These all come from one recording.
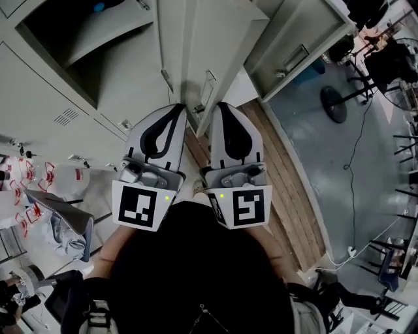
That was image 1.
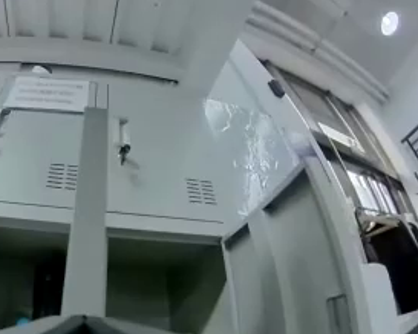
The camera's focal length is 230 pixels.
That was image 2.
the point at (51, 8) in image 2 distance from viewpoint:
114.2 cm
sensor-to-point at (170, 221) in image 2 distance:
43.4 cm
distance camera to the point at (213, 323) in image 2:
50.3 cm
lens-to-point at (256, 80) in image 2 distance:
247.6 cm
